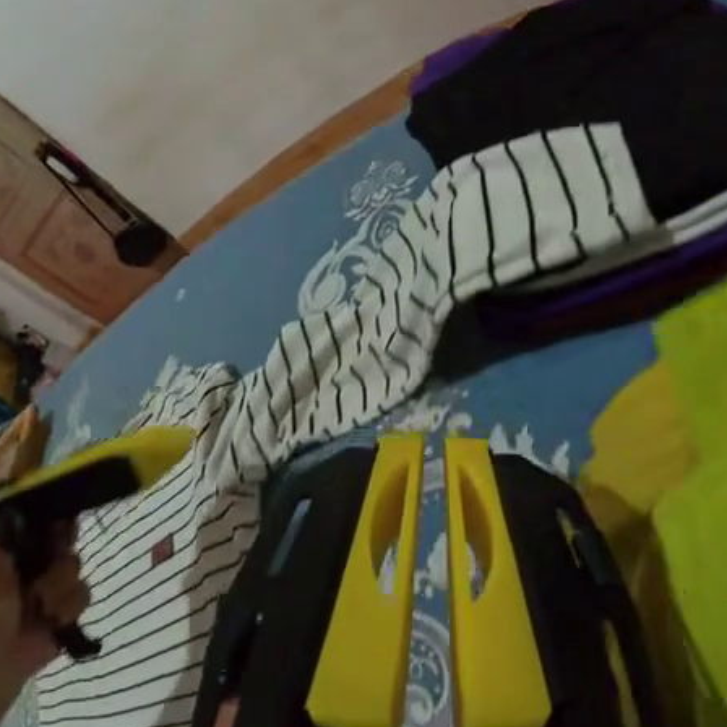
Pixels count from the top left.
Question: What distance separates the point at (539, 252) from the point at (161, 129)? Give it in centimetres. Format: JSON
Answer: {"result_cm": 305.9}

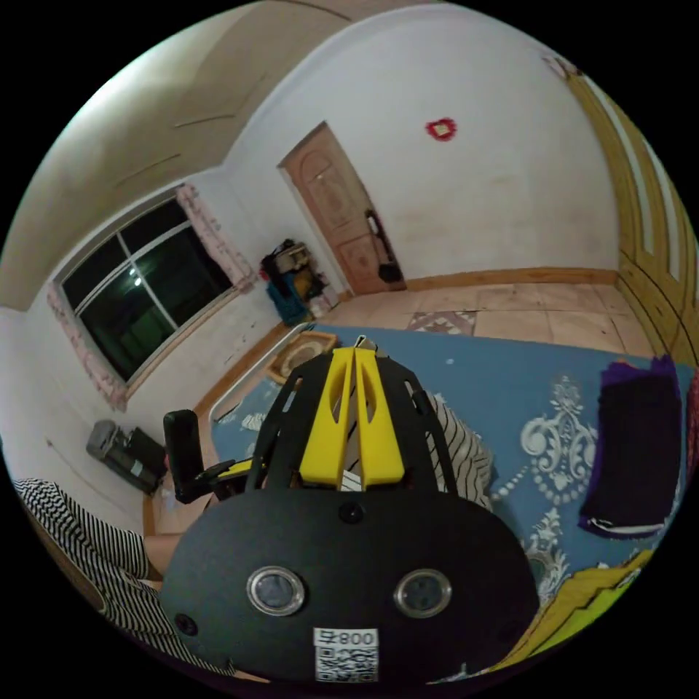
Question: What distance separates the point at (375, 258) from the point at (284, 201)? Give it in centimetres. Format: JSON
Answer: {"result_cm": 205.5}

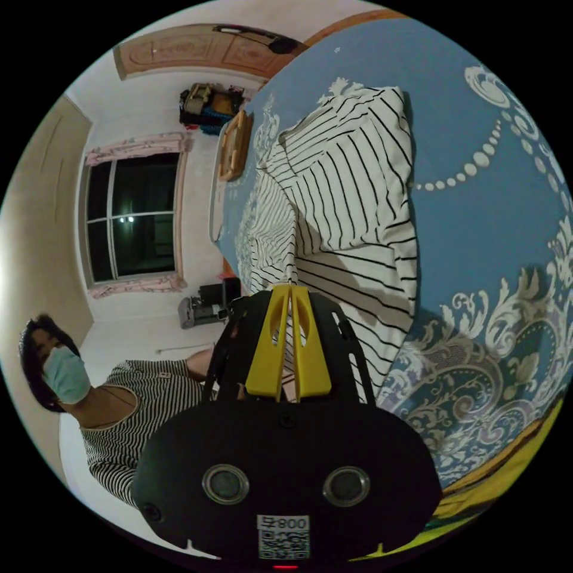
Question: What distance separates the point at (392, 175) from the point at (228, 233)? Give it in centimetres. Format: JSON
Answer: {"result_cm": 116.2}

